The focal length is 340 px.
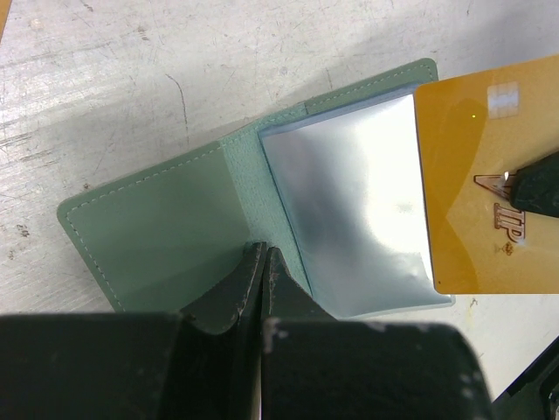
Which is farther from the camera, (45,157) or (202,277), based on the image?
(202,277)

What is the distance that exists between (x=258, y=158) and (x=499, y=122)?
0.285 feet

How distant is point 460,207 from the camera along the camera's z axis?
0.125 metres

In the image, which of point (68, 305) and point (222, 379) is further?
point (68, 305)

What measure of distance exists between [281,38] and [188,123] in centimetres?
5.4

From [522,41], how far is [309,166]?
185mm

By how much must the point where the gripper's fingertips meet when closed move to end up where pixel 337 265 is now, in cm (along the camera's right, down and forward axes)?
(3.2, 0.6, 0.3)

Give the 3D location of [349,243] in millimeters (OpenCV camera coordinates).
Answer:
(31, 13, 147)

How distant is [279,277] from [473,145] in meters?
0.080

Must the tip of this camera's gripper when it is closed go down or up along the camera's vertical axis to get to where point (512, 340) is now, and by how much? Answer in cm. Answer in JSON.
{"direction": "down", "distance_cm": 8.5}

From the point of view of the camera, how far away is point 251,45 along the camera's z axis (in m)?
0.136

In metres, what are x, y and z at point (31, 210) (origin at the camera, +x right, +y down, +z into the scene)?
(-0.081, -0.001, 0.111)

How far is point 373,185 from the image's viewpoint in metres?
0.135

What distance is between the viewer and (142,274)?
129mm

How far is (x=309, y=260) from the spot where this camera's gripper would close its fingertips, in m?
0.021

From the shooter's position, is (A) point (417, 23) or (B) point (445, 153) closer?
(B) point (445, 153)

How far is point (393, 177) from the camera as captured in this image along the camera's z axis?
13.1 centimetres

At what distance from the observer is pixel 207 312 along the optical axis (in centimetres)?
7.7

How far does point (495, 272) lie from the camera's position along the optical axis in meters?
0.130

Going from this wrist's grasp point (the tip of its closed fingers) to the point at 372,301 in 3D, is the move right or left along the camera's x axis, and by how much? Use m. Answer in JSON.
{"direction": "right", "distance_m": 0.048}

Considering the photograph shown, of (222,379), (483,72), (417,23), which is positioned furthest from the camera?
(417,23)

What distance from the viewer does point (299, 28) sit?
0.144m

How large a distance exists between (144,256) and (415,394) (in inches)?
4.62

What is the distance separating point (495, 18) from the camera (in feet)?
0.656

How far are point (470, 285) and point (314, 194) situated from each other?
7.1 cm

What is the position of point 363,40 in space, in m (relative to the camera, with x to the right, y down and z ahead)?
(0.040, -0.081, 0.160)

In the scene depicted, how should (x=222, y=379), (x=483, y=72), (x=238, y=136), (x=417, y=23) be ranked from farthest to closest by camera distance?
(x=417, y=23), (x=238, y=136), (x=483, y=72), (x=222, y=379)
